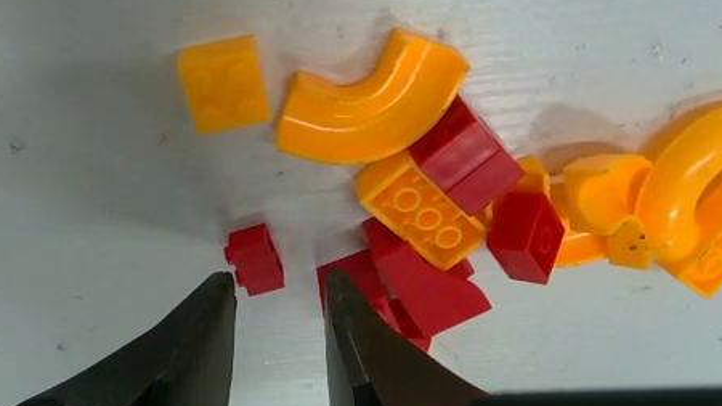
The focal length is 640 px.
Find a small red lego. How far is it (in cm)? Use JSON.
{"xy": [525, 238], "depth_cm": 14.4}
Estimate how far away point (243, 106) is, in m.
0.13
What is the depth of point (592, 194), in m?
0.15
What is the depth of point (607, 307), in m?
0.19
